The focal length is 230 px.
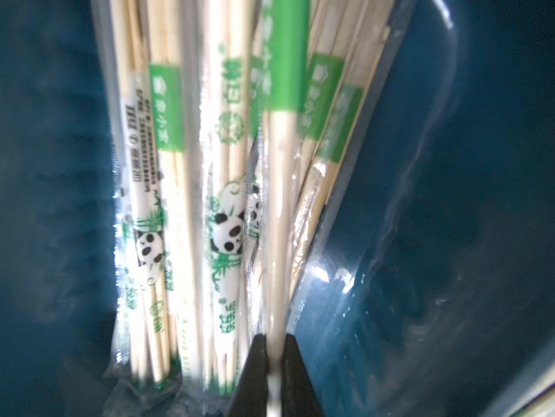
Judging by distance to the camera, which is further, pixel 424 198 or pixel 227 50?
pixel 424 198

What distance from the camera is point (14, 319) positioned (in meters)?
0.095

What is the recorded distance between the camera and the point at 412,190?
99mm

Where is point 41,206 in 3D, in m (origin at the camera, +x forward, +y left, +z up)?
(0.092, 0.095, 0.001)

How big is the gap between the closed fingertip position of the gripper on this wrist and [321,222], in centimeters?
5.3

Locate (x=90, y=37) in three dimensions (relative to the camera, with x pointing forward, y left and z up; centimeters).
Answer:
(8.9, 7.2, 6.1)

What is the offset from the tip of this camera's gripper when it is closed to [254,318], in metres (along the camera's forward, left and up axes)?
(0.022, 0.010, 0.000)

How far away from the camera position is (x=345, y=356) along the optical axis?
124 mm

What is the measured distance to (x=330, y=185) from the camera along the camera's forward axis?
0.106m

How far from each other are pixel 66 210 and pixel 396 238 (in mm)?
147

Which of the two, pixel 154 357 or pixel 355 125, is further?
pixel 154 357

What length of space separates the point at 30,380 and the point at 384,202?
0.185 meters

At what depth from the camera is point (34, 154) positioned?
8.4 centimetres

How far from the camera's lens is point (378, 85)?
0.092 metres

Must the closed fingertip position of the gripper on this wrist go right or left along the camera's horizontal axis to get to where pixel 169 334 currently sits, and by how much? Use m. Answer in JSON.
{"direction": "left", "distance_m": 0.059}

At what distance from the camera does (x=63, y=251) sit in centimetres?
10.6

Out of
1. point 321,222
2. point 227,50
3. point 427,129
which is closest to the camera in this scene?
point 227,50

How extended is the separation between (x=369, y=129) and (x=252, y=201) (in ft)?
0.183

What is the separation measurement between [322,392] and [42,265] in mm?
153

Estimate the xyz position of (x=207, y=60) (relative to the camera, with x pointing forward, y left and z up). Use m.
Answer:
(0.072, 0.022, 0.043)

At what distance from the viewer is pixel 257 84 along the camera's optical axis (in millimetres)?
80

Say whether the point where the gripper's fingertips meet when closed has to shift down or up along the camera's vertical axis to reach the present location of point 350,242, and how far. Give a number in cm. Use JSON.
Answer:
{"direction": "up", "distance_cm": 3.6}

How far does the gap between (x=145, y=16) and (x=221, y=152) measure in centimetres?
4.7

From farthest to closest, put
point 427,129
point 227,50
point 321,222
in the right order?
1. point 321,222
2. point 427,129
3. point 227,50

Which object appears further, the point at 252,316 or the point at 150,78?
the point at 252,316

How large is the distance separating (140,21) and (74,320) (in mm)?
139

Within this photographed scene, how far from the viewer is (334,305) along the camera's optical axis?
128mm
